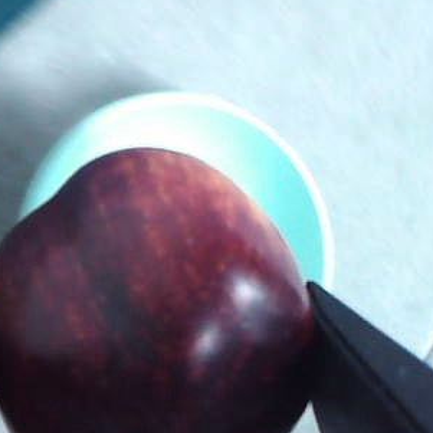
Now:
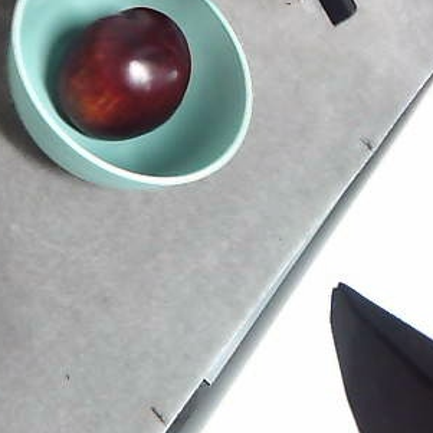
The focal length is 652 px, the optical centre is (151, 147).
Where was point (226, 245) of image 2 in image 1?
hidden
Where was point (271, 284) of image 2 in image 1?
hidden
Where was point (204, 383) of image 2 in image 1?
out of view
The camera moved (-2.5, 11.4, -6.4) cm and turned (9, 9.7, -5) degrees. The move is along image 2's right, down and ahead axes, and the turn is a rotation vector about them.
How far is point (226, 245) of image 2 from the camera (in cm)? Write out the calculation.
Match in image 1: hidden, so can't triangulate
Depth by eye ≈ 34.7 cm
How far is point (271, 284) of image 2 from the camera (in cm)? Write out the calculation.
Match in image 1: hidden, so can't triangulate
Depth by eye ≈ 35.1 cm
